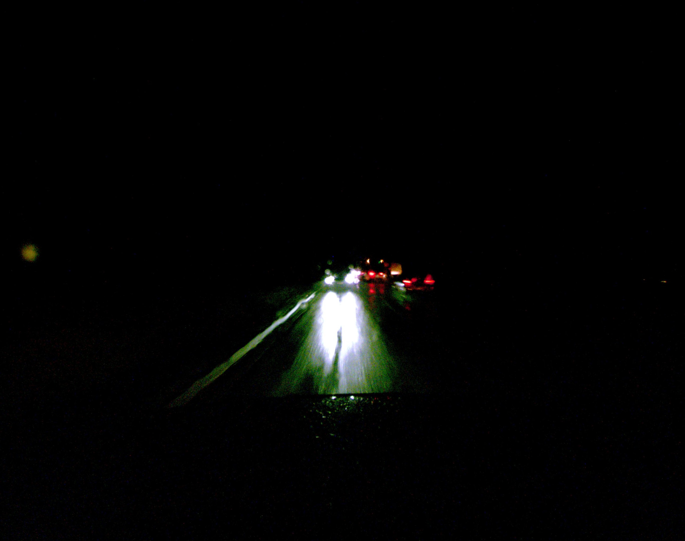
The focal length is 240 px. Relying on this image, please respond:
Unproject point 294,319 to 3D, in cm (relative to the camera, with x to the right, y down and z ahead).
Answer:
(-174, 162, 846)

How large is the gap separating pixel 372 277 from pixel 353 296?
1309 centimetres

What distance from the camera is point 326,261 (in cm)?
6458

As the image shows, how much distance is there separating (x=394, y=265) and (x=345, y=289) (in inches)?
699

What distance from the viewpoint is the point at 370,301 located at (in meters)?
12.6

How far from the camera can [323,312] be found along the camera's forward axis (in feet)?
31.7

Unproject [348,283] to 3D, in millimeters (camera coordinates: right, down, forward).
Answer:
(379, 795, 19528)

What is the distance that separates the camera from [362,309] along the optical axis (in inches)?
390

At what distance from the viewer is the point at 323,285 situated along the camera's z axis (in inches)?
880

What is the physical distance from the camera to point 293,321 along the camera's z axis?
7.83 m

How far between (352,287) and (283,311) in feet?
44.1

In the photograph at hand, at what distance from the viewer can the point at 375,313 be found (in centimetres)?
889

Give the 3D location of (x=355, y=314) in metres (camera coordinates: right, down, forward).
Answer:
(0.44, 1.53, 8.92)

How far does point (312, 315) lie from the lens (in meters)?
8.80

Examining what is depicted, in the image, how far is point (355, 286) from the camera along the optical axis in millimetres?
24195
